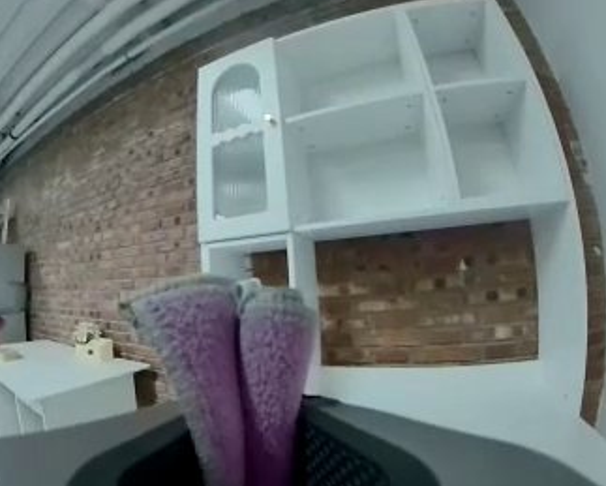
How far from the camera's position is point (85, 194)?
5.006 ft

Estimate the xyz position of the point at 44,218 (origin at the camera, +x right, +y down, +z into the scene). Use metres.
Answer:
(-2.055, -0.219, 1.692)

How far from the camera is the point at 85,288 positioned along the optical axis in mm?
1447

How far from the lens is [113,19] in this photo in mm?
1089

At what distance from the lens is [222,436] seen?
0.233 ft

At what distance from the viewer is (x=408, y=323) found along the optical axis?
94.0 cm

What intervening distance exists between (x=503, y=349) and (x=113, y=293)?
182.9 cm

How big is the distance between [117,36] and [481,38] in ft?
5.772

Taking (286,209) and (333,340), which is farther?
(333,340)

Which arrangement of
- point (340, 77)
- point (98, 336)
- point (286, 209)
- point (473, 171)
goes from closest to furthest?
1. point (286, 209)
2. point (473, 171)
3. point (340, 77)
4. point (98, 336)

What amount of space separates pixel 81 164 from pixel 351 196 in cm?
185.8

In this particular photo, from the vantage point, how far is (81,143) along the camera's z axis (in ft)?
5.288

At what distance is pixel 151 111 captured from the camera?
1.401 meters

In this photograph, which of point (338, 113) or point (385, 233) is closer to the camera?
point (338, 113)

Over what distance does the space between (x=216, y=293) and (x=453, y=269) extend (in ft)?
3.244

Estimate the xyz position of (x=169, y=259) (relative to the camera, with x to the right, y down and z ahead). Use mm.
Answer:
(-637, 80, 1254)

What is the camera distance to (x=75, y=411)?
0.796m

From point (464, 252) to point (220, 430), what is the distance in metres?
1.013

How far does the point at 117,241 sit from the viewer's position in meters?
1.383

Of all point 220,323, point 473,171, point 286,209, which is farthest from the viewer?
point 473,171

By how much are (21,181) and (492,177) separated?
3.537m

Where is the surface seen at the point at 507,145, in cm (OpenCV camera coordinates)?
(67.2, -31.4, 82.2)

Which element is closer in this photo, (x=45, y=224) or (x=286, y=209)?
(x=286, y=209)
